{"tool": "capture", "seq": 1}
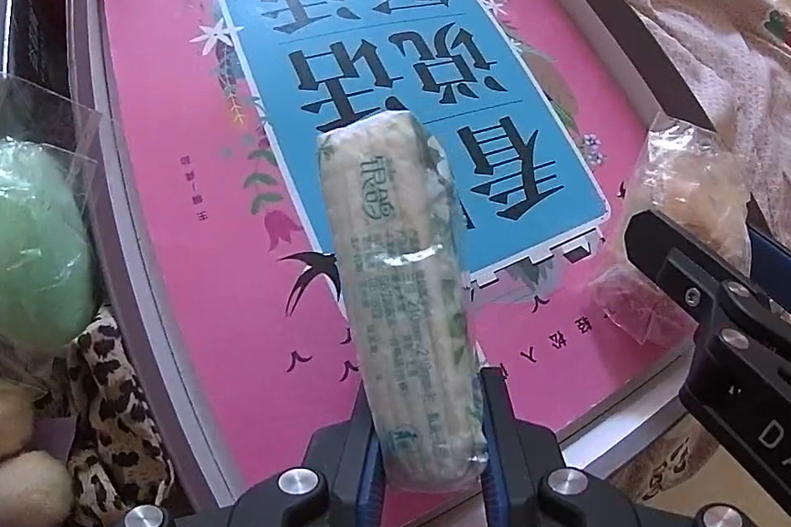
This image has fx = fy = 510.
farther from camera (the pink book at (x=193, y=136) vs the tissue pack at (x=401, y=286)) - The pink book
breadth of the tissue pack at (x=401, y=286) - 23 millimetres
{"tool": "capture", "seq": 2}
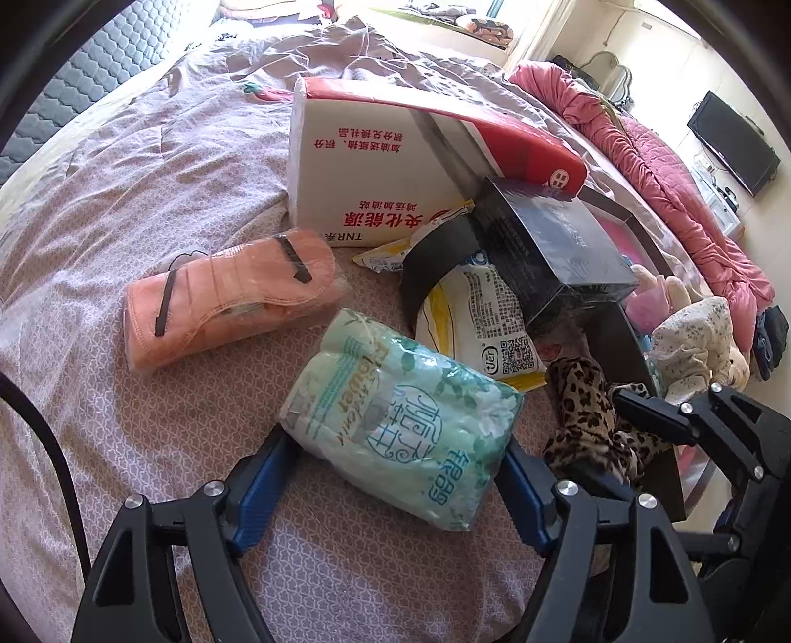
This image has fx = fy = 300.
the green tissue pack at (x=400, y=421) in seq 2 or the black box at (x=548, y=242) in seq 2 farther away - The black box
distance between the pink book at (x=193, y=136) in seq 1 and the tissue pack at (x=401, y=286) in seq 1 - 106 millimetres
